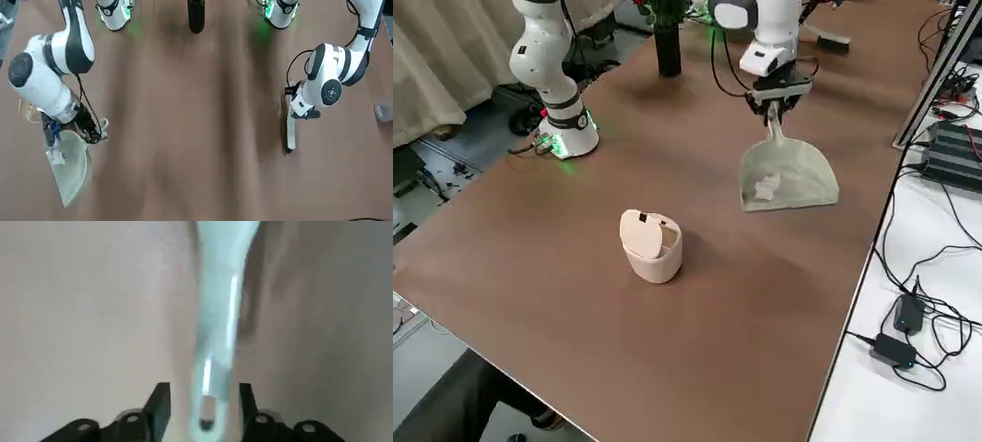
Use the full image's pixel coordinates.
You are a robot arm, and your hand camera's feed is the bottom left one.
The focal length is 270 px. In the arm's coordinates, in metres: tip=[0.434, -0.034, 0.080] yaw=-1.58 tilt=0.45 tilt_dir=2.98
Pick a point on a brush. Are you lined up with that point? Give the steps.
Brush: at (229, 246)
Spot straight below the gripper: (205, 395)
Offset right in the image ~ 0.012 m
Offset up in the image ~ 0.084 m
Image right, in the arm's axes = (cos(yaw), sin(yaw)) = (cos(-1.58), sin(-1.58)) = (-0.009, -1.000)
Image up, in the arm's axes = (-sin(yaw), cos(yaw)) = (1.000, -0.009)
Move = offset right * image right + offset up * image up = 0.012 * (-0.009, -1.000) + 0.084 * (1.000, -0.009) = (0.084, -0.013) m
Goal = tip + move = (0.434, -0.034) + (0.084, -0.013) = (0.518, -0.047) m
Length of the move = sqrt(0.084**2 + (-0.013)**2) = 0.085 m
Lined up (within 0.02 m)? 0.085 >= 0.02, so no
